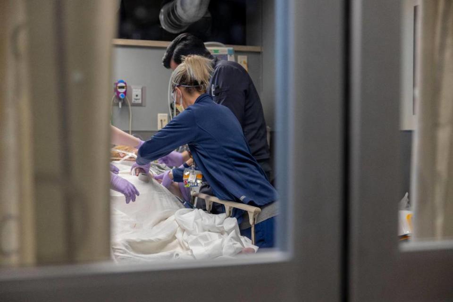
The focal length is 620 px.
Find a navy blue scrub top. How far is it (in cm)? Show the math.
Location: (213, 152)
Edges: (170, 121), (276, 197)
Span in the image = √((276 − 170)² + (197 − 121)²) = 130 px
Real span ≈ 71.6 cm
Depth = focal length × real span / span in the image = 620 × 71.6 / 130 = 341.5 cm
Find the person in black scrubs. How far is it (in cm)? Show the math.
Location: (229, 94)
Edges: (180, 34), (271, 181)
Span in the image = √((271 − 180)² + (181 − 34)²) = 173 px
Real span ≈ 120.5 cm
Depth = focal length × real span / span in the image = 620 × 120.5 / 173 = 431.8 cm
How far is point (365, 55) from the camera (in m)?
2.168
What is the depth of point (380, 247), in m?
2.175
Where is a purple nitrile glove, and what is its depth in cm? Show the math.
Location: (123, 188)
Edges: (110, 176), (135, 197)
Span in the image = √((135 − 110)² + (197 − 176)²) = 33 px
Real span ≈ 18.5 cm
Depth = focal length × real span / span in the image = 620 × 18.5 / 33 = 347.6 cm
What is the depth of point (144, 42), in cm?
518.3
